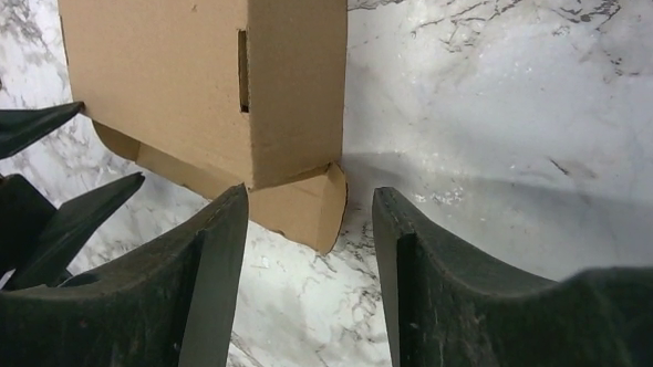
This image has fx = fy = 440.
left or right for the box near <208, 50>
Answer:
left
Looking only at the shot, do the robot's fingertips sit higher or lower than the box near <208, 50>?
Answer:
lower
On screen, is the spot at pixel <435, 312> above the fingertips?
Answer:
no
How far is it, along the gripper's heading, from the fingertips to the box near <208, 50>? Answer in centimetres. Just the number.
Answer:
5.4
